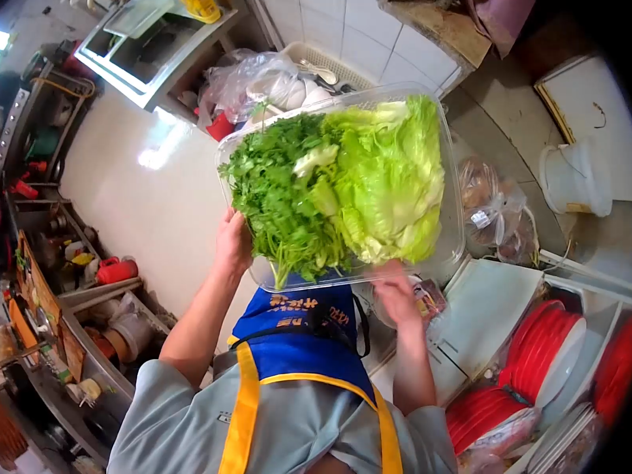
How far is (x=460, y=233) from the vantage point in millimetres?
321

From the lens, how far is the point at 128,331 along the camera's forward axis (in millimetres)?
981

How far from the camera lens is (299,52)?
2.231ft

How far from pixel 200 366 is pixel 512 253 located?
100.6cm

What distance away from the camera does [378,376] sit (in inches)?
37.44

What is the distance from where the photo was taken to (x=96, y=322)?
942 mm

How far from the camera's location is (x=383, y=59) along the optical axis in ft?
1.761

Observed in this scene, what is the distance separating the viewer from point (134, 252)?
1462mm

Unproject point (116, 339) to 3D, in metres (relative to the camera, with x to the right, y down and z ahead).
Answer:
(-1.093, 0.567, 0.912)

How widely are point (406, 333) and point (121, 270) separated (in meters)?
1.572

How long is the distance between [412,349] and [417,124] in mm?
374

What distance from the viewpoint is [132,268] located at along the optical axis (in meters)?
1.264

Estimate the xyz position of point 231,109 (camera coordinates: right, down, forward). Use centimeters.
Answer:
(-26.6, -42.9, 68.8)

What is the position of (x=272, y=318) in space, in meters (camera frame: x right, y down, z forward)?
(-0.088, 0.171, 0.482)

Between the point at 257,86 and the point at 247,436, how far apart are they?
877mm

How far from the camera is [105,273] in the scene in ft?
3.456
